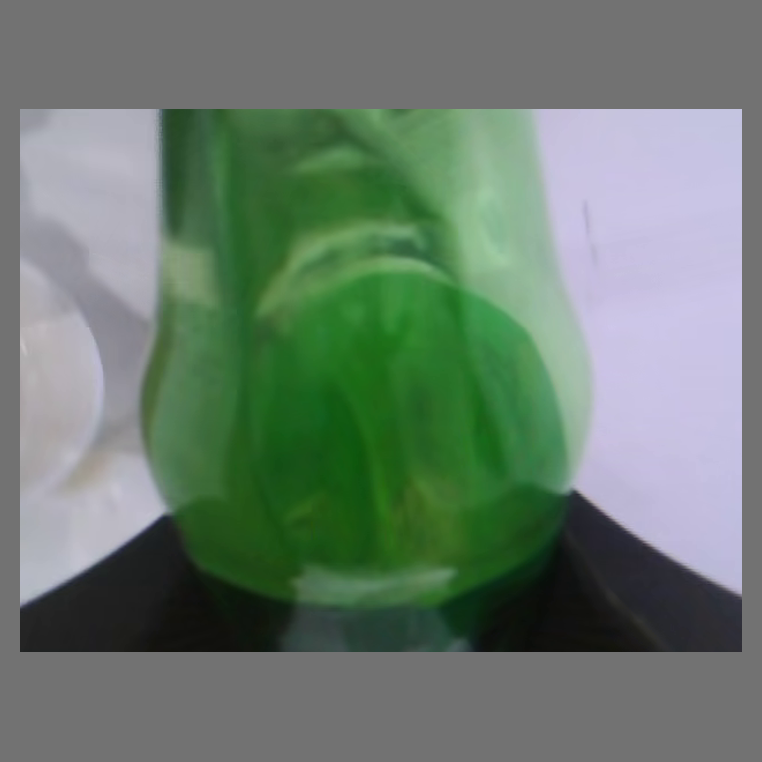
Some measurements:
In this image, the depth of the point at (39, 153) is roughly 10.2 inches.
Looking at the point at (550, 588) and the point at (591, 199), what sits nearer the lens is the point at (550, 588).
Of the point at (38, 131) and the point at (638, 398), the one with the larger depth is the point at (638, 398).
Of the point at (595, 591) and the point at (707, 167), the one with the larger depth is the point at (707, 167).
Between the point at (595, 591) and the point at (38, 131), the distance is 11.9 inches.
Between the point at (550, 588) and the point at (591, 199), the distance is 13.5 inches.
